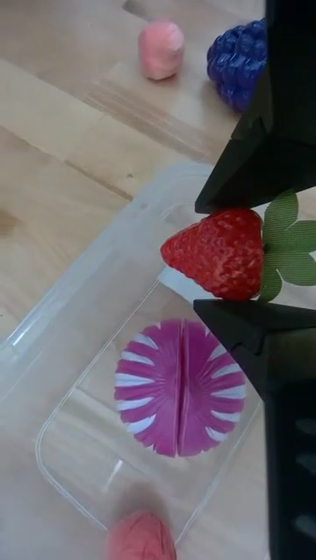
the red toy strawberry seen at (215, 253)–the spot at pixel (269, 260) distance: 1.6 cm
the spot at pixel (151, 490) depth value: 13.3 cm
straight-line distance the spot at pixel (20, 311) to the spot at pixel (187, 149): 14.5 cm
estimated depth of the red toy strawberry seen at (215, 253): 8.7 cm
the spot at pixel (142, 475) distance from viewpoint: 13.5 cm
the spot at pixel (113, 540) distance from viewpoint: 11.2 cm
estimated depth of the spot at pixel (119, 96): 20.0 cm
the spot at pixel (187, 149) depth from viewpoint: 18.9 cm
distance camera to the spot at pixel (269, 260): 8.6 cm
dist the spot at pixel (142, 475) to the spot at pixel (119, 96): 23.4 cm
